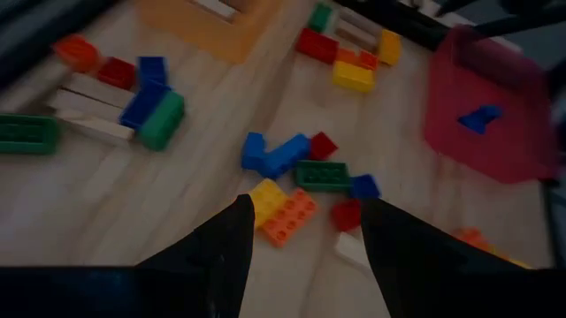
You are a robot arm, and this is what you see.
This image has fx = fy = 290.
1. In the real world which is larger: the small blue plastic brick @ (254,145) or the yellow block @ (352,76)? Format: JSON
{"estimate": "yellow block"}
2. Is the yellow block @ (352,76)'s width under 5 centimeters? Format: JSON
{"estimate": true}
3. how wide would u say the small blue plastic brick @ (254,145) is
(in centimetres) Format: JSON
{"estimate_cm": 2.4}
